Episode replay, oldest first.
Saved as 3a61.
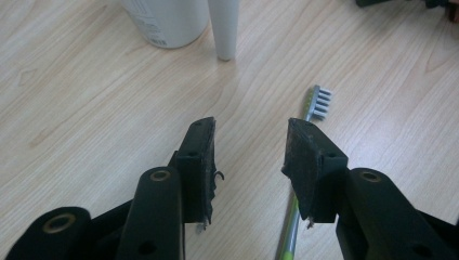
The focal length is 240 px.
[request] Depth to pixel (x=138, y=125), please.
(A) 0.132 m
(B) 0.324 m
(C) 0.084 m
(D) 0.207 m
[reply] (D)
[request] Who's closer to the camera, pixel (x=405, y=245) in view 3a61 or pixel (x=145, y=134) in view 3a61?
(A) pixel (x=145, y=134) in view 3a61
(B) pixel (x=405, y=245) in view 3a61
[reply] (B)
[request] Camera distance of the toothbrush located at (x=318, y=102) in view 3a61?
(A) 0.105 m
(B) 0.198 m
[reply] (B)
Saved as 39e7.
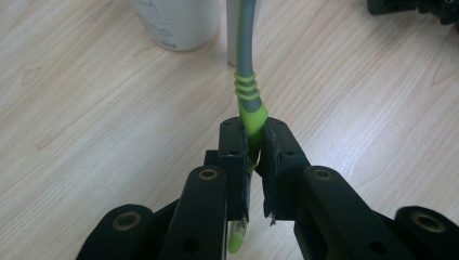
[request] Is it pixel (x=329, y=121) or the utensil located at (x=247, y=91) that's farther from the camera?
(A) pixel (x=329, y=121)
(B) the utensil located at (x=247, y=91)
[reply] (A)
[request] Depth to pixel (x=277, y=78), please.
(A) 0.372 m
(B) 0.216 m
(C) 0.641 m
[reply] (B)
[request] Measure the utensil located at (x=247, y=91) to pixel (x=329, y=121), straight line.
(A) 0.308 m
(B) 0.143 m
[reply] (B)
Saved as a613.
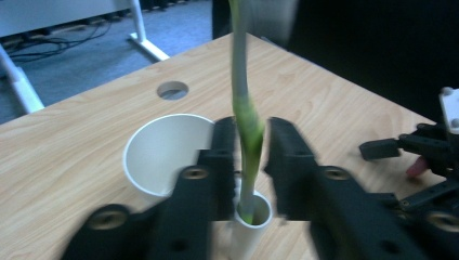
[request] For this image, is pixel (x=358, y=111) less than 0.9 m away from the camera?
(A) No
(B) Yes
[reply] (B)
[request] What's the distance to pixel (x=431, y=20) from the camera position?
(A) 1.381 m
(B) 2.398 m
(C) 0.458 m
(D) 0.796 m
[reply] (D)
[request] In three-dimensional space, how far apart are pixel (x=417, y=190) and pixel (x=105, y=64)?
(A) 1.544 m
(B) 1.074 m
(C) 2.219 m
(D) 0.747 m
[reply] (A)
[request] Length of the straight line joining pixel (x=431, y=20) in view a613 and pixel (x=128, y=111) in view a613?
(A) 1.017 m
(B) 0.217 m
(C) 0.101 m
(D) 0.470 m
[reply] (A)
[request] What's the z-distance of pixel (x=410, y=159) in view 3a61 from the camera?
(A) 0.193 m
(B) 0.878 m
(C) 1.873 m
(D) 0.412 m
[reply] (A)
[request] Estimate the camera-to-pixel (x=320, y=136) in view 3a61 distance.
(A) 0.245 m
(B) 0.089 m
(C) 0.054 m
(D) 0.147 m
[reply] (B)
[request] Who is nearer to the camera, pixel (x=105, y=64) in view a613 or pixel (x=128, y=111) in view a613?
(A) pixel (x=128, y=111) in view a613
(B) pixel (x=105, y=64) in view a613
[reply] (A)
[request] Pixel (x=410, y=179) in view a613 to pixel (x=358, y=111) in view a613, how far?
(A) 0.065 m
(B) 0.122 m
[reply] (B)
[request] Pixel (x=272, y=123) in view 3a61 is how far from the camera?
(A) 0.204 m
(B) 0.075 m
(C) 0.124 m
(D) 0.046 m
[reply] (A)
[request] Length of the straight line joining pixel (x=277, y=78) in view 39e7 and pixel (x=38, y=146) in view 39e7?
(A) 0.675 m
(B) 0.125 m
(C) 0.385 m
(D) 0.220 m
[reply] (D)
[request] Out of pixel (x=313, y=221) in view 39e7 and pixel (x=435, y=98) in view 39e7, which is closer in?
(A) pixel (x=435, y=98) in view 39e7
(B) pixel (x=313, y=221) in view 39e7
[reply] (B)
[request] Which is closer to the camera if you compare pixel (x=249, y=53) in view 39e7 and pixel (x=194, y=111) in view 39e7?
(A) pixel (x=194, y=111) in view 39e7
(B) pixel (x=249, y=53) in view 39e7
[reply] (B)
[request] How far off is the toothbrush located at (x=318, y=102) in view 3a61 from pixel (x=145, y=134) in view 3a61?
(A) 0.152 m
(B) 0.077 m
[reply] (A)
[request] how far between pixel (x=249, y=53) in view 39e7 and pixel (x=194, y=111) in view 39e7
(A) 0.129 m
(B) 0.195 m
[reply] (A)
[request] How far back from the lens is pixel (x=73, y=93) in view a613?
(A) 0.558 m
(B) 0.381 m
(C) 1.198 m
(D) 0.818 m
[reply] (C)
